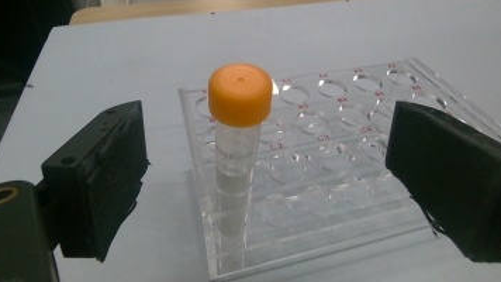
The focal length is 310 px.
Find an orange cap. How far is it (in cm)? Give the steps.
Pixel: (239, 83)
Edge pixels: (208, 95), (270, 95)
Apparent span = 270 - 208 = 62 px
Physical span ~ 1.9 cm
Depth = focal length * physical span / apparent span = 310 * 1.9 / 62 = 9.5 cm
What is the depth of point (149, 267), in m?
0.171
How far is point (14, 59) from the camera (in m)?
1.222
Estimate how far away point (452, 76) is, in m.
0.310
